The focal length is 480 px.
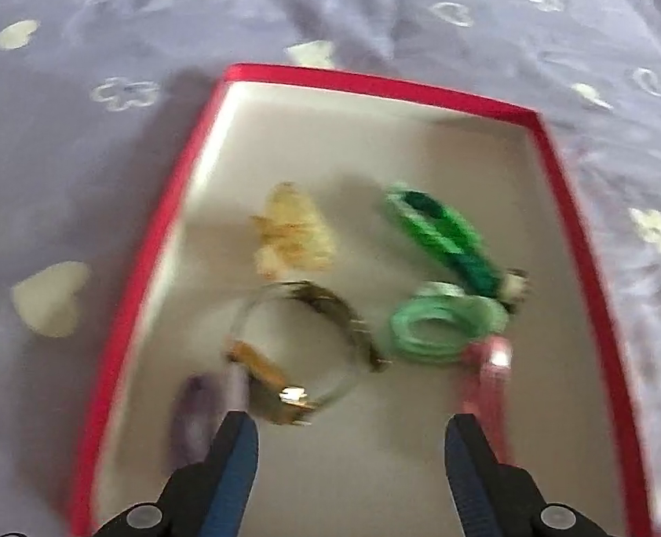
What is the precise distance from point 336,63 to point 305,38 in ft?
0.121

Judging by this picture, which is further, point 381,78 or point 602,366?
point 381,78

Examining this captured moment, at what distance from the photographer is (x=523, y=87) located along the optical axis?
0.349 m

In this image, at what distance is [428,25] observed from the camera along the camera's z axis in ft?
1.215

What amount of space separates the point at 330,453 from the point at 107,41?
32.2 centimetres

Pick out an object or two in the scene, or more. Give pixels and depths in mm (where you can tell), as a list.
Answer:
- dark green band (436, 234)
- light green coil (436, 324): 210 mm
- pale yellow clip (293, 234): 209 mm
- metal bracelet (307, 356)
- red-rimmed tray (593, 289): 214 mm

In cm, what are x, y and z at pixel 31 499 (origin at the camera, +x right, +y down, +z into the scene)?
(-11.1, 8.2, 13.7)

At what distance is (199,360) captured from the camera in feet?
0.622

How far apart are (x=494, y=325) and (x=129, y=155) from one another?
20.8 centimetres

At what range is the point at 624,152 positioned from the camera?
33.1 centimetres

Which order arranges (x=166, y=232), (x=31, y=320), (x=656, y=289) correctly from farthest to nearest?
(x=656, y=289), (x=166, y=232), (x=31, y=320)

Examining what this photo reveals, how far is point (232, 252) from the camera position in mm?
227

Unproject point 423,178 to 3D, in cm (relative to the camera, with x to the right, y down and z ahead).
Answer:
(5.4, -5.3, 27.8)

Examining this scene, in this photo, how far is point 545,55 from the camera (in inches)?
15.18

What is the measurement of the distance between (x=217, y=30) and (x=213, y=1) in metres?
0.038

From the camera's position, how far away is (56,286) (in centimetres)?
19.3

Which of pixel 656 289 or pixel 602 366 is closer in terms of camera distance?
pixel 602 366

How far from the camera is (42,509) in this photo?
0.137 m
